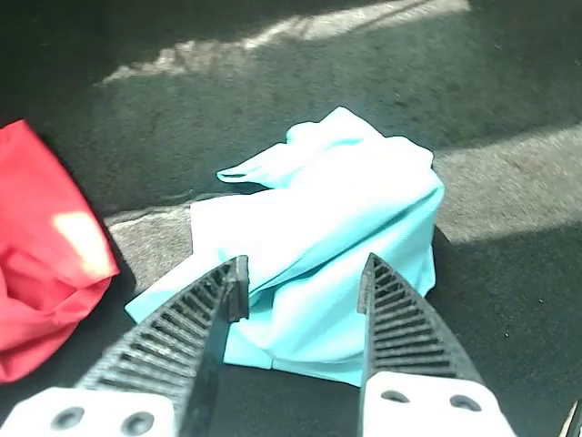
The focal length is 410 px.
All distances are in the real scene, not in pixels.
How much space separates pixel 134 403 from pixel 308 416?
10.36 inches

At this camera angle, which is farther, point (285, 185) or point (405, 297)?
point (285, 185)

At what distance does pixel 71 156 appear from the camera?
326mm

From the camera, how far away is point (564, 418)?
11.50 inches

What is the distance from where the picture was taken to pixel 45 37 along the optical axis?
333 millimetres

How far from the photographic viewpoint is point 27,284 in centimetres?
30.8

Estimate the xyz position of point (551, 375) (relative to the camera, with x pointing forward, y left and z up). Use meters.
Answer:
(0.294, -0.192, -0.116)

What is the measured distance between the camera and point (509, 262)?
0.980ft

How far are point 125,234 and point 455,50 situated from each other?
28.4 centimetres

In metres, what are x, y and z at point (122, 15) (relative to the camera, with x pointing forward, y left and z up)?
(0.329, 0.126, 0.155)

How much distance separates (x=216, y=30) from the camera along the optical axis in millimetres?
322

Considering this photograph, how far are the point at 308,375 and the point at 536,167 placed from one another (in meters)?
0.223

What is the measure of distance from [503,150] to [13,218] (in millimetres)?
366

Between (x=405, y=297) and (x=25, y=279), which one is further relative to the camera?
(x=25, y=279)

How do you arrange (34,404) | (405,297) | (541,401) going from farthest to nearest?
1. (541,401)
2. (405,297)
3. (34,404)

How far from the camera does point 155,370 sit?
0.086 meters

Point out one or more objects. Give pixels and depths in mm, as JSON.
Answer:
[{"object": "red shirt", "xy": [40, 259], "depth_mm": 308}]

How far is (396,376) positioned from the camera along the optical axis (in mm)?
81
